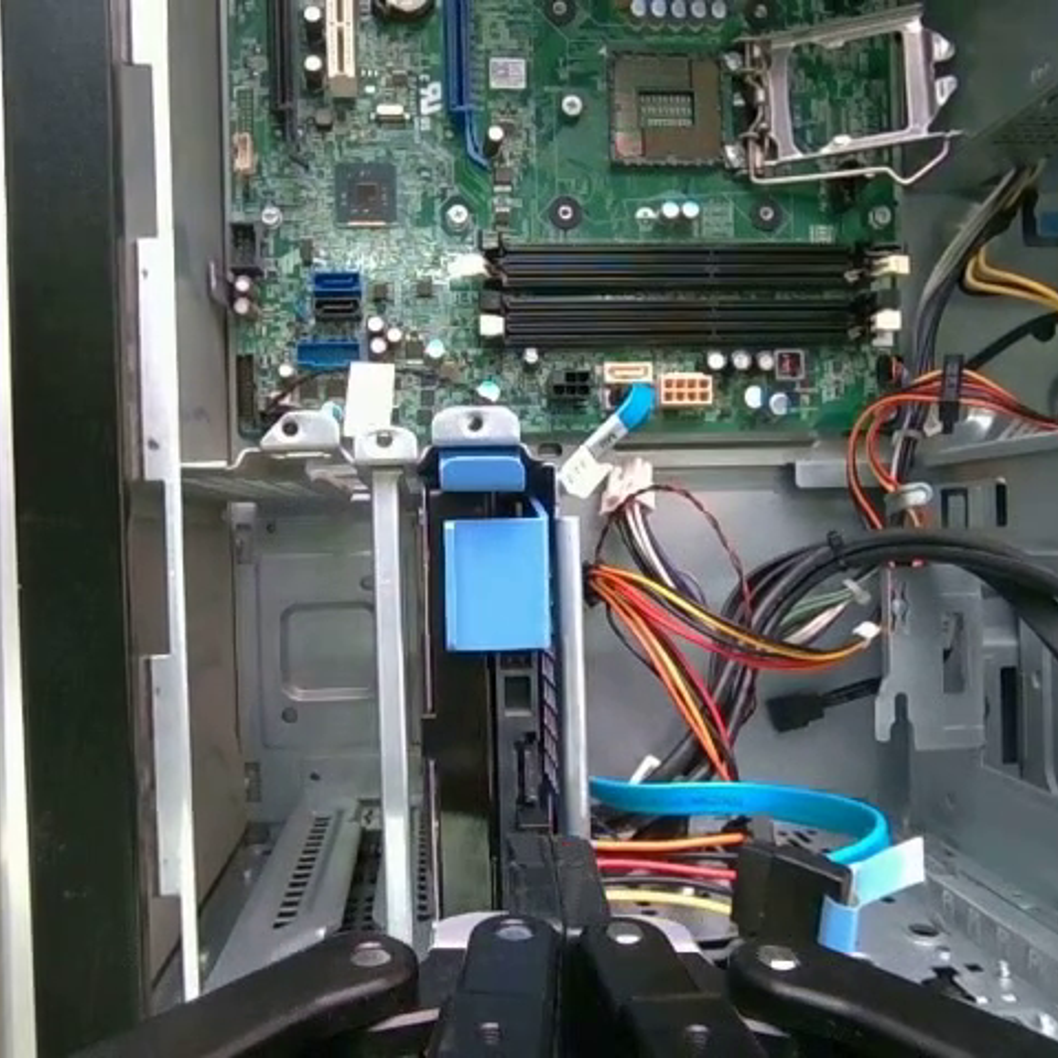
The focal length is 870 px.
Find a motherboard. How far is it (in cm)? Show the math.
Location: (499, 199)
Opposite edges: (230, 219), (893, 219)
Span in the image = 893 - 230 = 663 px
True span ≈ 24.2 cm
Distance from the camera = focal length * true span / span in the image = 870 * 24.2 / 663 = 31.8 cm
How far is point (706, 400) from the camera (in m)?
0.309
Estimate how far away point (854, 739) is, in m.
0.339
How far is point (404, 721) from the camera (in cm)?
17.5
